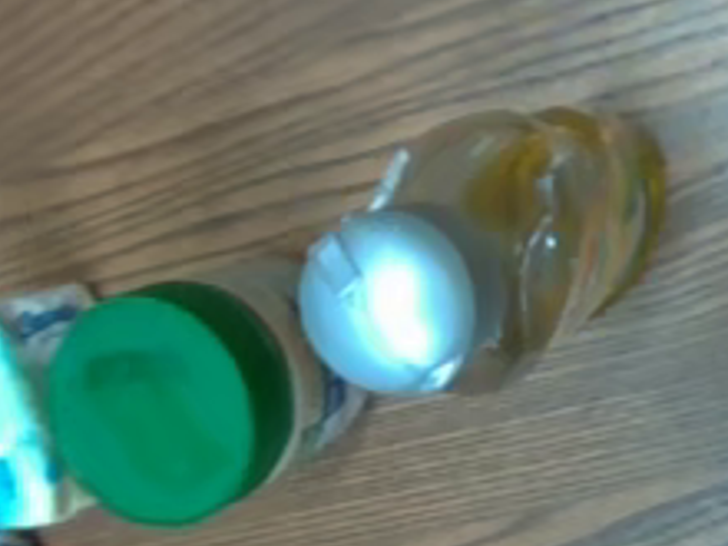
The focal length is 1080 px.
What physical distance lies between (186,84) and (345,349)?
0.714ft

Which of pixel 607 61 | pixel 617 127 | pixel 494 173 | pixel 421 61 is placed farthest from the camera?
pixel 421 61

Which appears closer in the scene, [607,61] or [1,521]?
[607,61]

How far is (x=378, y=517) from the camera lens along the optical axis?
369mm

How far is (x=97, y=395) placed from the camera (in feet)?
1.001

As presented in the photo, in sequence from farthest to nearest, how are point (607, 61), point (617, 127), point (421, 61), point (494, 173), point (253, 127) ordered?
point (253, 127)
point (421, 61)
point (607, 61)
point (617, 127)
point (494, 173)

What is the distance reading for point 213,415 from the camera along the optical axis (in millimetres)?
291

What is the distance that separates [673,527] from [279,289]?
144 millimetres

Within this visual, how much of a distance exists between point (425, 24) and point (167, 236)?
119mm

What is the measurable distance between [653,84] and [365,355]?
0.569 ft

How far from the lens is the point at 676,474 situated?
32.5 centimetres

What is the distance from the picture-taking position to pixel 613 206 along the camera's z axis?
0.251m

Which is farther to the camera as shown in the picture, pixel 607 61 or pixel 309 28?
pixel 309 28

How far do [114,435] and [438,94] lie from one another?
0.141 meters

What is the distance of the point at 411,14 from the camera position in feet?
1.115

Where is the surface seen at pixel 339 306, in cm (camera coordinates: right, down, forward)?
(-0.4, 0.6, 17.8)

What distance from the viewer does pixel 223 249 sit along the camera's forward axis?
0.378m

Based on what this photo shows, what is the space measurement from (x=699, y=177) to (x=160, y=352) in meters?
0.162

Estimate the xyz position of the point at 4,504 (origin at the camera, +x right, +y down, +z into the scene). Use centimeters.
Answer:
(-11.8, 7.8, 36.7)

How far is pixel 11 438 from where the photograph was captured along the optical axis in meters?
0.362

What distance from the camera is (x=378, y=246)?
17.5cm

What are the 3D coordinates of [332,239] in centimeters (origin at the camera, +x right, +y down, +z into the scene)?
(-0.5, -0.5, 17.9)

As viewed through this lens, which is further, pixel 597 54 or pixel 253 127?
pixel 253 127
